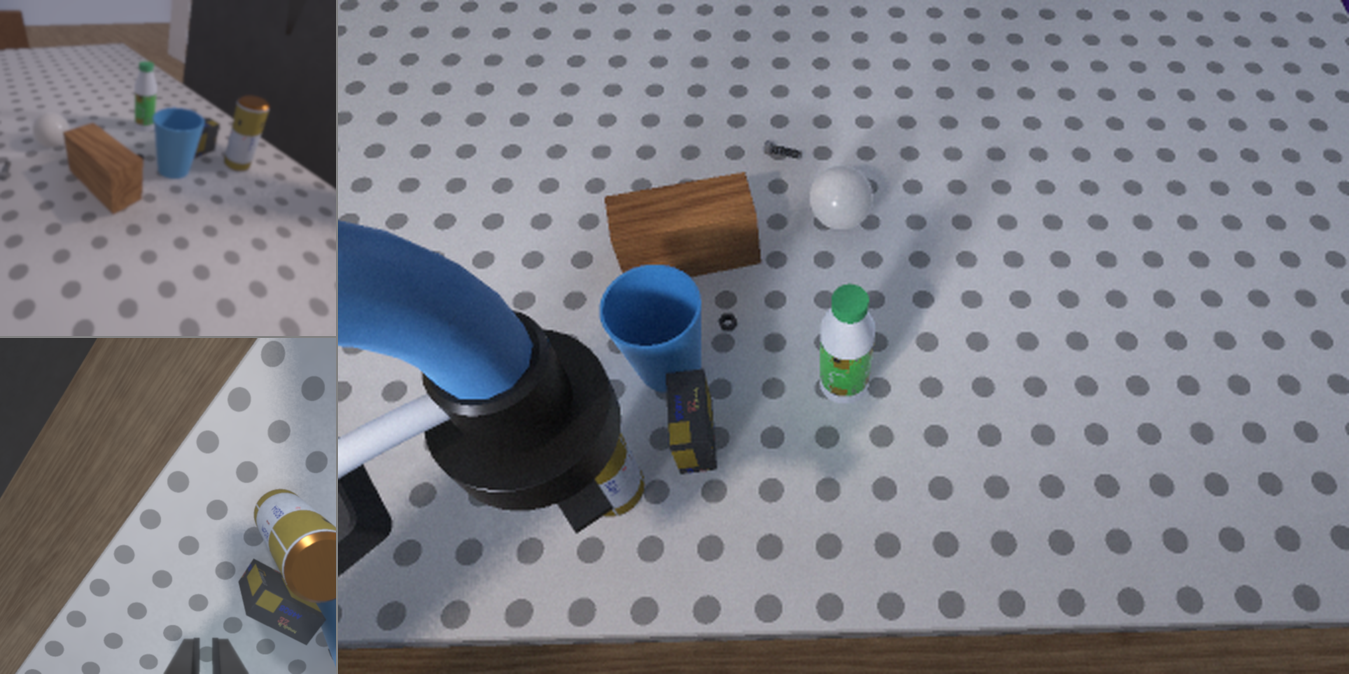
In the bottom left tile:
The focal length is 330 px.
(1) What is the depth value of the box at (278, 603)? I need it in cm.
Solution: 30.1 cm.
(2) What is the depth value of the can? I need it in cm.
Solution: 21.1 cm.
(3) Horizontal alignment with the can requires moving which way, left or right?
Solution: Right.
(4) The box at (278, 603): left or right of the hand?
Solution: Right.
